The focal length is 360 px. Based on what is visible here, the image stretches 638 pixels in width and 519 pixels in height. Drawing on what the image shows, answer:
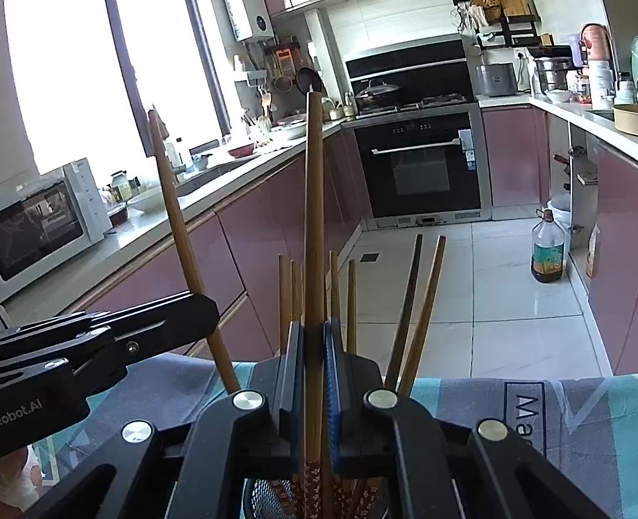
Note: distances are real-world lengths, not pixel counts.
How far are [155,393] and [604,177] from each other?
1311mm

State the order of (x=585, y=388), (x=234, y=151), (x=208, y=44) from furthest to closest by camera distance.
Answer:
1. (x=208, y=44)
2. (x=234, y=151)
3. (x=585, y=388)

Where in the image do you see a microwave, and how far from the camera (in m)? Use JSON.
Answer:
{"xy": [31, 224], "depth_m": 0.696}

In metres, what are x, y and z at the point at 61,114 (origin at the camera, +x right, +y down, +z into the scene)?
(-1.131, -0.623, 1.164)

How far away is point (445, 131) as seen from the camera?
199.0cm

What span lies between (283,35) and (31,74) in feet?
6.740

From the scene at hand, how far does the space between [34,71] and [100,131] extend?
46.4 cm

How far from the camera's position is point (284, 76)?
248.6 cm

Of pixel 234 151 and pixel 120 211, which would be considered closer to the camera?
pixel 120 211

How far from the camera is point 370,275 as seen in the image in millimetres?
2001

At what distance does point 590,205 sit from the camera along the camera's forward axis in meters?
1.226

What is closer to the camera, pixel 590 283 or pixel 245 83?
pixel 590 283

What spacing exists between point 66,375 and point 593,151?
1.494 metres

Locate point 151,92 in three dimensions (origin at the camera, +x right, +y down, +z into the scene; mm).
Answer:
(-925, -920, 1658)

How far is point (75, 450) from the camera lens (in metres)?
0.319

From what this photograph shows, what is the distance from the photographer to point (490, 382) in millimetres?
291

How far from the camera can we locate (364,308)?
1.745 m

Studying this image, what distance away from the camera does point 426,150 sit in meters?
2.100
